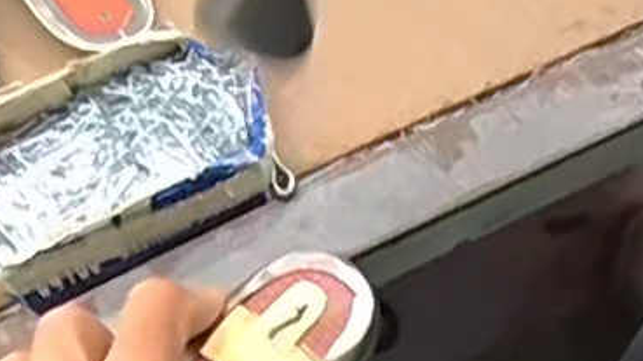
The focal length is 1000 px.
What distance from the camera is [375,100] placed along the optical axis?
0.422 meters

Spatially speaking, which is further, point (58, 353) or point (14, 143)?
point (14, 143)

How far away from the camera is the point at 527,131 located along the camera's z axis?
0.410m

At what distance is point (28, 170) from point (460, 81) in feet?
0.595

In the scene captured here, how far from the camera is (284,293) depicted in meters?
0.330

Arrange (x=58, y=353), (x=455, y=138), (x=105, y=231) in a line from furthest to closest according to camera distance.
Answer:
(x=455, y=138)
(x=105, y=231)
(x=58, y=353)

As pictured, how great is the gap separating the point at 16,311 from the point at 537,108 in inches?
8.79

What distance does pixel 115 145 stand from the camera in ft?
1.352

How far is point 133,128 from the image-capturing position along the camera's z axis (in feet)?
1.356

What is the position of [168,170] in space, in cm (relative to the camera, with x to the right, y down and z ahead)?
(-6.1, -0.4, 40.3)

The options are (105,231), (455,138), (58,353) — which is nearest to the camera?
(58,353)

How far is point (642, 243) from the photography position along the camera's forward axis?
2.475 ft

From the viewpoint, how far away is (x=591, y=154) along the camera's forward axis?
1.333 ft

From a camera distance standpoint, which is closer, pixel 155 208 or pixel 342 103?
pixel 155 208

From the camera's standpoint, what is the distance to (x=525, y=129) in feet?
1.345

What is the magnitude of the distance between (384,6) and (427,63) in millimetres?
31

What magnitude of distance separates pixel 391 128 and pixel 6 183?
0.157 metres

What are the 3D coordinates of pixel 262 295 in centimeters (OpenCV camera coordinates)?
(-2.0, 3.8, 33.5)

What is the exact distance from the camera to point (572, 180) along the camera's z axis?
0.410 metres

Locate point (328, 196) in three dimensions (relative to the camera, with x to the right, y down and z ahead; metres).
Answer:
(0.003, 0.006, 0.402)

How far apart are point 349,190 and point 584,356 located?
36.8cm

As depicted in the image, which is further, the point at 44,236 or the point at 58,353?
the point at 44,236

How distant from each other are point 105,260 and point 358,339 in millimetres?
109
